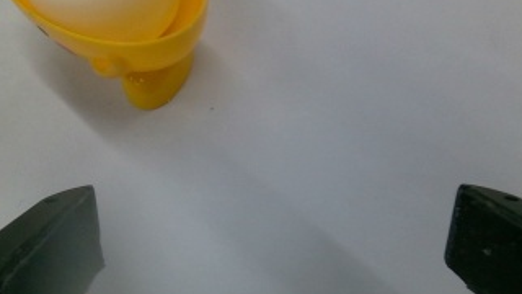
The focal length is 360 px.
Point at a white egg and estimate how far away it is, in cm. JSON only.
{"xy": [113, 8], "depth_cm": 14.1}
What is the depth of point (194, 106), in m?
0.183
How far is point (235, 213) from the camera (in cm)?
15.9
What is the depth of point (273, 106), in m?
0.178
